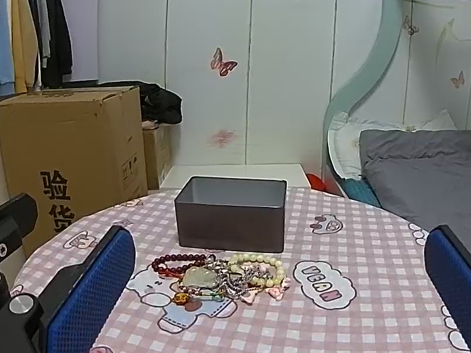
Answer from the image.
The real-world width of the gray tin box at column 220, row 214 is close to 0.140m.
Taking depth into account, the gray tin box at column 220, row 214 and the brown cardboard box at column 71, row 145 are 0.752m apart.
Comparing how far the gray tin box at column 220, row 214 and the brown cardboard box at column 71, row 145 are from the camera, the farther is the brown cardboard box.
